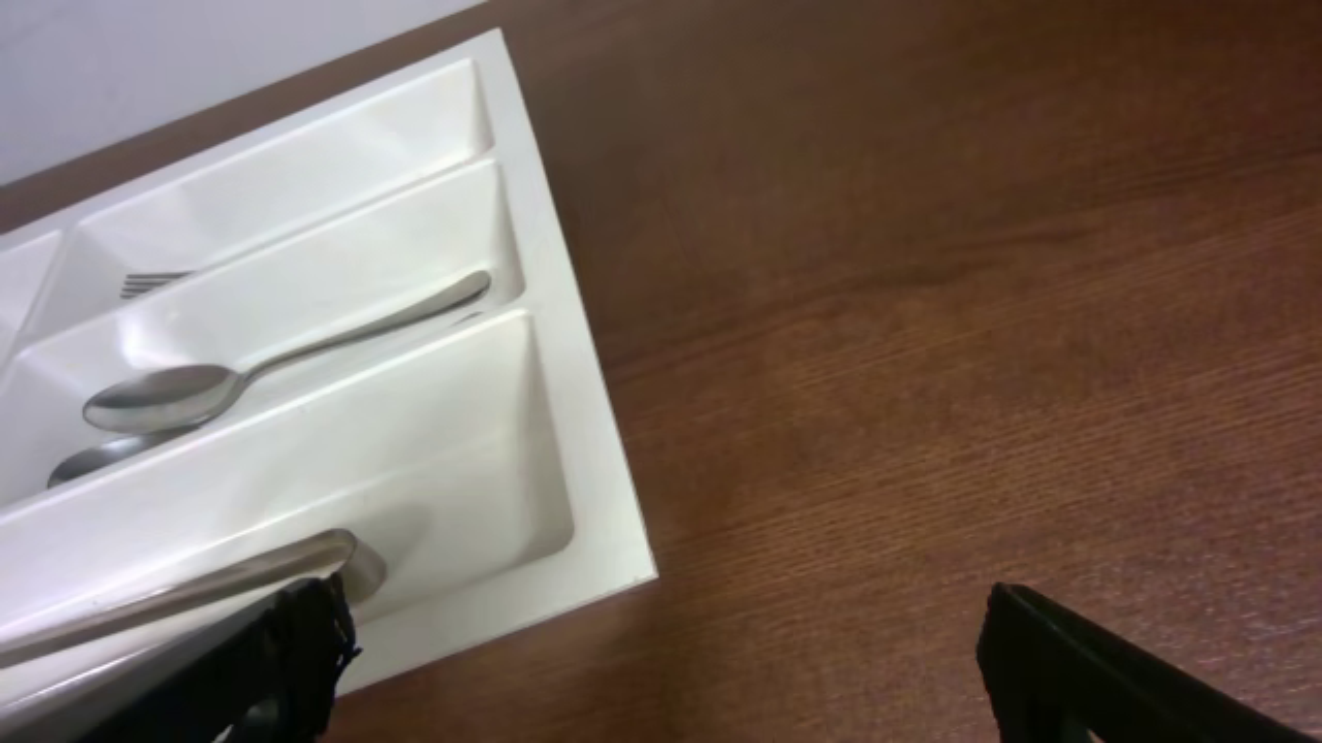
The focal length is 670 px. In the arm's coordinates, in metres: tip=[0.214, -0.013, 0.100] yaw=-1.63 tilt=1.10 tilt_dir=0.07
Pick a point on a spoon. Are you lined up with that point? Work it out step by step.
Spoon: pixel (180, 395)
Spot straight below the gripper: (757, 741)
Gap right in the picture ≈ -0.253 m
Gap up in the picture ≈ 0.146 m
Picture right, in the arm's axes = (cos(yaw), sin(yaw)) = (cos(-1.63), sin(-1.63)) = (-0.059, -0.998)
Picture up, in the arm's axes = (-sin(yaw), cos(yaw)) = (0.998, -0.059)
Move = gap right * picture right + gap up * picture up = -0.253 * (-0.059, -0.998) + 0.146 * (0.998, -0.059) = (0.161, 0.244) m
New position = tip + move = (0.214, -0.013) + (0.161, 0.244) = (0.375, 0.231) m
Length of the move = sqrt(0.161^2 + 0.244^2) = 0.292 m
Lined up (within 0.02 m)? 0.292 >= 0.02, so no
